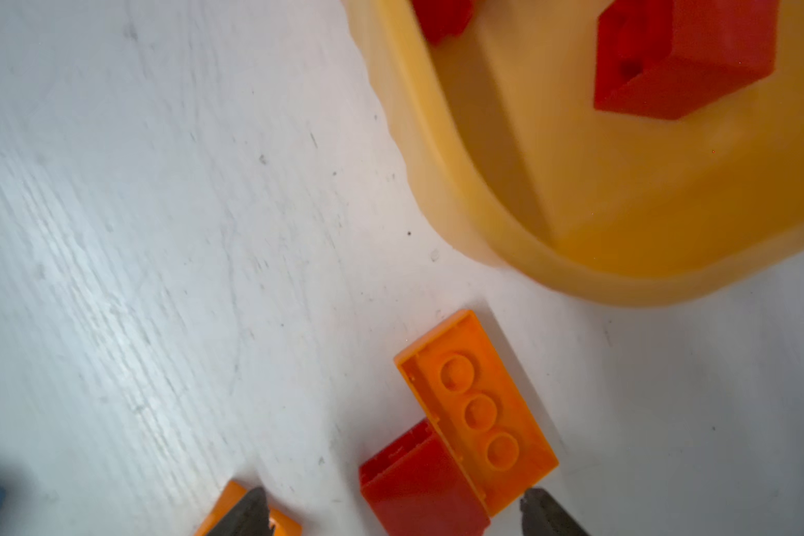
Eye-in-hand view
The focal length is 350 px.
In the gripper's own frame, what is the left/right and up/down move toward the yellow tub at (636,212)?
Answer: right: 94 mm; up: 58 mm
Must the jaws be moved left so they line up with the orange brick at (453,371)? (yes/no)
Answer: no
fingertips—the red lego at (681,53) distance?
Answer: 148 mm
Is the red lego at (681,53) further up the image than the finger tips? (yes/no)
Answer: yes
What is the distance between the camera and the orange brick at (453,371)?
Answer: 122 mm
